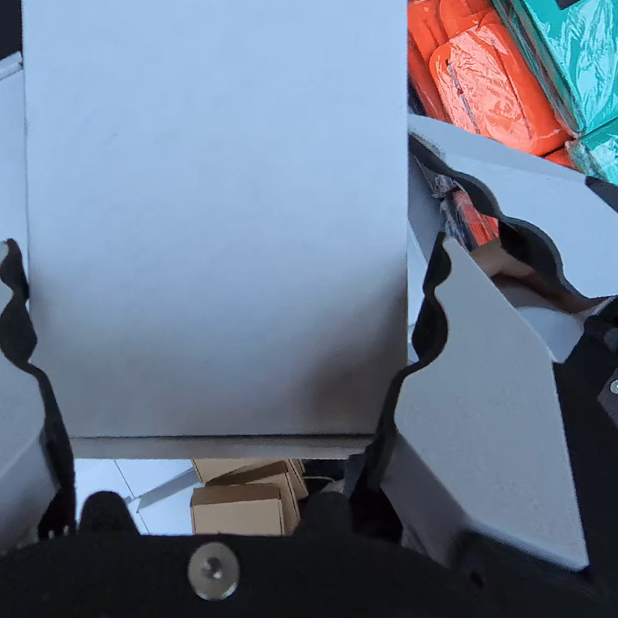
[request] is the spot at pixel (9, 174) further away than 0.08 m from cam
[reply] yes
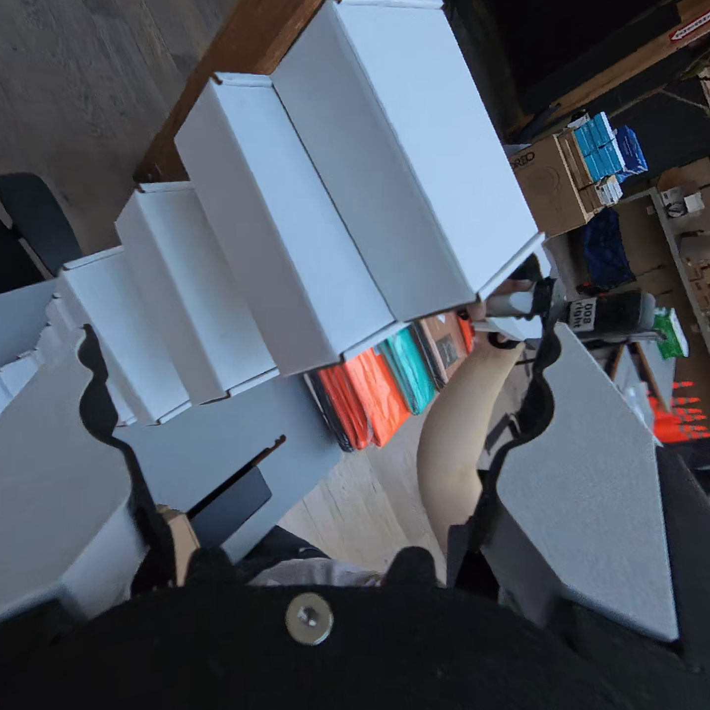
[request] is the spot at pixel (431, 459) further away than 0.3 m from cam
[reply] yes
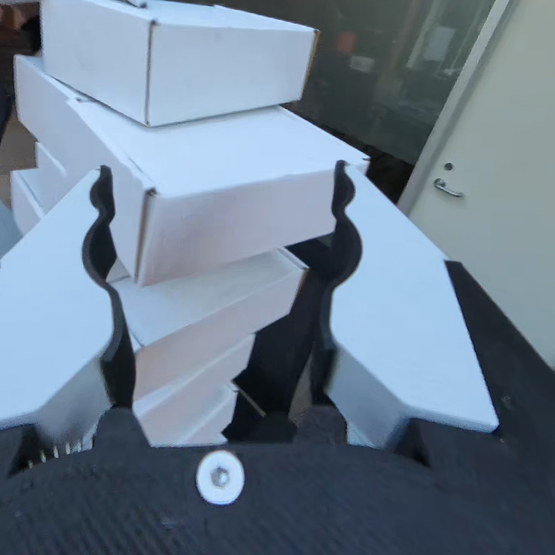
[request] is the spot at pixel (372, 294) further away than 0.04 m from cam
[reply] yes
